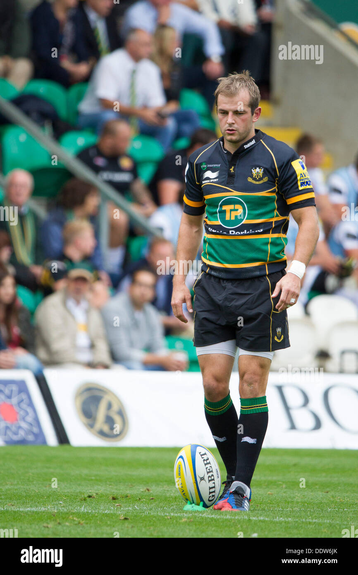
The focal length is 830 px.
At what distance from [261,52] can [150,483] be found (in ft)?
33.2

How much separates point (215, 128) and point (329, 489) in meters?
8.41

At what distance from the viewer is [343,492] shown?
554 cm

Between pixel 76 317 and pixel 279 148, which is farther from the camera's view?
pixel 76 317

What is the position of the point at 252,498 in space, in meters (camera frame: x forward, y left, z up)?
(5.18, -0.46, -1.31)

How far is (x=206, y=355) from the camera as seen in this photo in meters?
4.74

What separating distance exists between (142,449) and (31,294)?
8.35ft

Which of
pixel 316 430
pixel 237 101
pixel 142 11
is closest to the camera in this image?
pixel 237 101

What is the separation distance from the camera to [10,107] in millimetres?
10633

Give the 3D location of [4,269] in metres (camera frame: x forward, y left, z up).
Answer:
(8.91, 1.86, 0.20)

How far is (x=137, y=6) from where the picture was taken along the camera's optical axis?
41.8 feet

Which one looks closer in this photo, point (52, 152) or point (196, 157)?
point (196, 157)

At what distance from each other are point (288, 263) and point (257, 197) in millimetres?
5521

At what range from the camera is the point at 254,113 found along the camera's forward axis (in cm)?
469

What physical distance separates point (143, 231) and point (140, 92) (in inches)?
111

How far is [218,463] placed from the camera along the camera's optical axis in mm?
7199

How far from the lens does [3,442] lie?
27.1ft

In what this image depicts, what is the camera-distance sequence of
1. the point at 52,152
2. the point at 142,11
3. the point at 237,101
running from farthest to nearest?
the point at 142,11 → the point at 52,152 → the point at 237,101

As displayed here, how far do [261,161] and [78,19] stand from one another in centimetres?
842

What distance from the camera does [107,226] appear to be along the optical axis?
33.6 feet

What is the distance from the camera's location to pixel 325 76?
14148 millimetres
